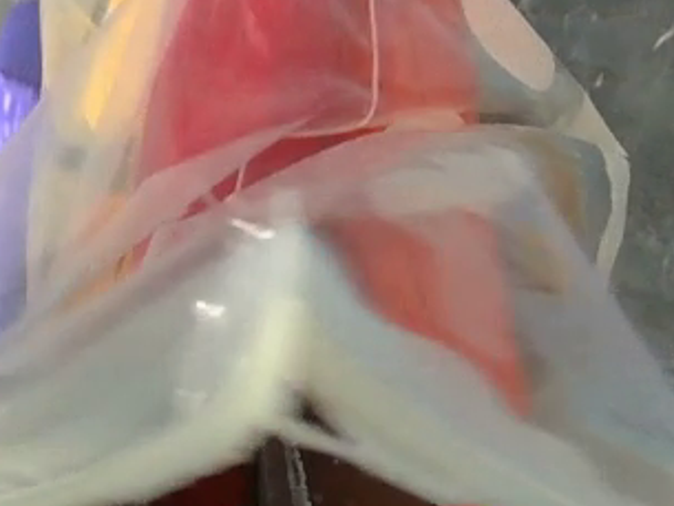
Operator: The surface at 250,109 — depth? Use inches.
Robot: 4.7
Operator: Depth estimate for the surface at 639,51, please. Use inches.
Robot: 11.1
Operator: Depth of the surface at 597,74 from the viewer? Use inches.
Robot: 11.4
Operator: What's the depth of the surface at 372,434 in this frame? Use inches.
Robot: 3.0
